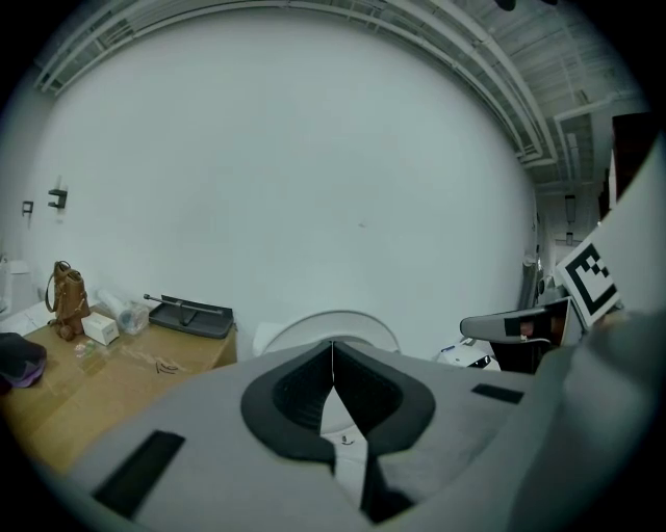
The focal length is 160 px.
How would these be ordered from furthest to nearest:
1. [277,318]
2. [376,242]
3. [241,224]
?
1. [376,242]
2. [277,318]
3. [241,224]

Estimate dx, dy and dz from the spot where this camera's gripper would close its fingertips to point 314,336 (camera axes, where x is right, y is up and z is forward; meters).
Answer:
(-0.042, -0.090, 0.191)

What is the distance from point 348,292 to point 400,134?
2.318ft

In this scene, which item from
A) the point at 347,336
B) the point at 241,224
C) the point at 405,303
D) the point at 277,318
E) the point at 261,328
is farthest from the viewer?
the point at 405,303

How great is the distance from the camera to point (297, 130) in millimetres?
437

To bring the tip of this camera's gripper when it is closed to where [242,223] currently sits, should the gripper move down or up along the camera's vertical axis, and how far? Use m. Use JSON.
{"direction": "up", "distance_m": 0.182}

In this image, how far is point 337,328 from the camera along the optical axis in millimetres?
314

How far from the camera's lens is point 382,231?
0.554 m

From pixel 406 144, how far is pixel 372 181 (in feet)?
0.916

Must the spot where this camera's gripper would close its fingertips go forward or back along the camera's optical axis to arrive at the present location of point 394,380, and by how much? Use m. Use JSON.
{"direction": "back", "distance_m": 0.052}

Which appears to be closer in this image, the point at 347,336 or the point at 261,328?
the point at 347,336

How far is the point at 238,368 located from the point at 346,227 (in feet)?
1.637

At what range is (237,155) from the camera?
1.319 ft

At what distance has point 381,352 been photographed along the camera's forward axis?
0.088m

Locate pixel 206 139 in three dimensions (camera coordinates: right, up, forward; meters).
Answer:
(-0.425, 0.430, 0.362)

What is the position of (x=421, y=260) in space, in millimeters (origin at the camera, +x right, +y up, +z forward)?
(382, 23, 614)

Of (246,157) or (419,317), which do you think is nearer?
(246,157)

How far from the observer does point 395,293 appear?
0.597 meters

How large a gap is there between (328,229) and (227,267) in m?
0.345

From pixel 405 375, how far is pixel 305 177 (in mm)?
543

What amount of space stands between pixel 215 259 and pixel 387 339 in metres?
0.539

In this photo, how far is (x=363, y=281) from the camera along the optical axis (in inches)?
21.88

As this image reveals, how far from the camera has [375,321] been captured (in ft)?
1.108

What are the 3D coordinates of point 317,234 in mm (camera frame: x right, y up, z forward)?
(-45, 101, 499)

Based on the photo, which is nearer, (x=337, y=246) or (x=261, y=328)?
(x=261, y=328)

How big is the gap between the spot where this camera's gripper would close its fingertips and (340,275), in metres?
0.423

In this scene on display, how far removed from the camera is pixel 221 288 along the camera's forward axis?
44.0 centimetres
